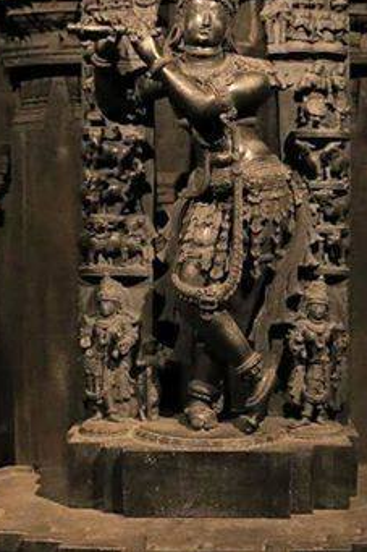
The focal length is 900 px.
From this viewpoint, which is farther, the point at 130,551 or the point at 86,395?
the point at 86,395

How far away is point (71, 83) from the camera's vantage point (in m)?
6.37

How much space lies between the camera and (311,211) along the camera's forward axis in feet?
16.8

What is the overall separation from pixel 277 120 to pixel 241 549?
2.73 metres

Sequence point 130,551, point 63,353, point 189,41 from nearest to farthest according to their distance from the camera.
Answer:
1. point 130,551
2. point 189,41
3. point 63,353

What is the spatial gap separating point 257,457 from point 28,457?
2.36 m

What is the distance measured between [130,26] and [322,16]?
1110 mm

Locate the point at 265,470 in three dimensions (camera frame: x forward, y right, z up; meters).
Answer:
(4.71, 0.43, -1.00)

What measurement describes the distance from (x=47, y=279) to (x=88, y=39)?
1874mm

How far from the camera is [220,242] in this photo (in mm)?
4932

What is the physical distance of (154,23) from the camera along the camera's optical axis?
5.24m

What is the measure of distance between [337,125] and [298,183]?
0.40m

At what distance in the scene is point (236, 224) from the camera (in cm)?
487

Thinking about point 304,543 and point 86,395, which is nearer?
point 304,543

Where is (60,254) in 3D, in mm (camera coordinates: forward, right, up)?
(6370, -859, 151)

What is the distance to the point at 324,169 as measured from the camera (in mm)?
5074

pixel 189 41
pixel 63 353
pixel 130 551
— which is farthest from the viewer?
pixel 63 353

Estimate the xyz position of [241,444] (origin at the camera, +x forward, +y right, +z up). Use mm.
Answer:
(4792, 310, -885)

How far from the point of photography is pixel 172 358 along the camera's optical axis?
17.6ft

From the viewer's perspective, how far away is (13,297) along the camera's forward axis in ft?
22.0

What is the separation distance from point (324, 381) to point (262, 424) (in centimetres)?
43

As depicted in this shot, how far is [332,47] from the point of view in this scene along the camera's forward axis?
5.05 metres
